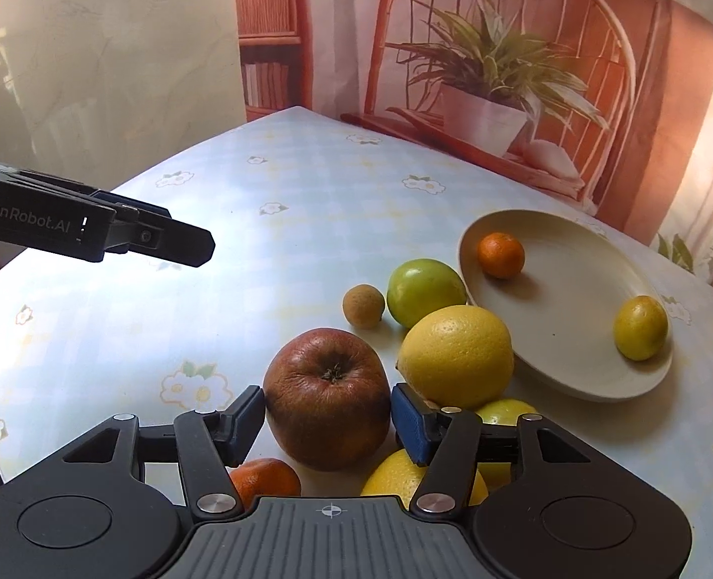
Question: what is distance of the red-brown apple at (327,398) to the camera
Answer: 12.4 centimetres

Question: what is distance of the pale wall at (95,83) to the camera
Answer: 67.2 centimetres

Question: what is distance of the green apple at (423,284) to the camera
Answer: 21.7 centimetres

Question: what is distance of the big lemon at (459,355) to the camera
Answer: 17.2 centimetres

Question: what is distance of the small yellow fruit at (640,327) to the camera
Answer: 20.7 centimetres

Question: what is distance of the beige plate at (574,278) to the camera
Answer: 28.4 centimetres

